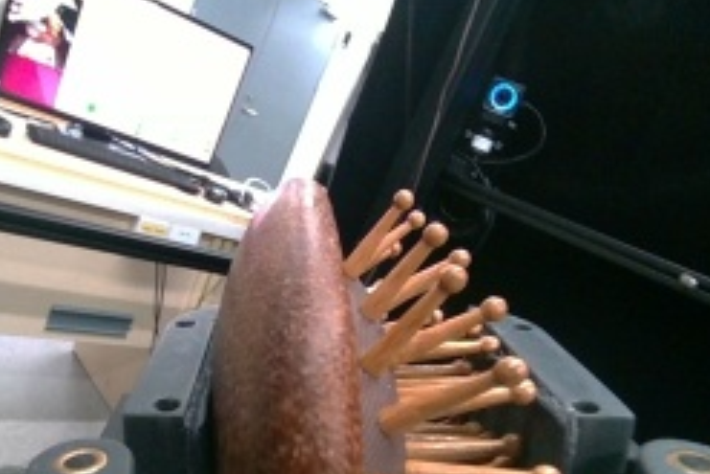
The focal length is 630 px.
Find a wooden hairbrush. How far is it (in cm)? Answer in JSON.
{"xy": [352, 389], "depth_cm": 7.6}
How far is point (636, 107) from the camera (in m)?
1.18
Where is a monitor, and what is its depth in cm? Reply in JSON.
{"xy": [104, 58], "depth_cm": 155.2}
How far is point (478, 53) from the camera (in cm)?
129.7
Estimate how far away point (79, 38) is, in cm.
150.2
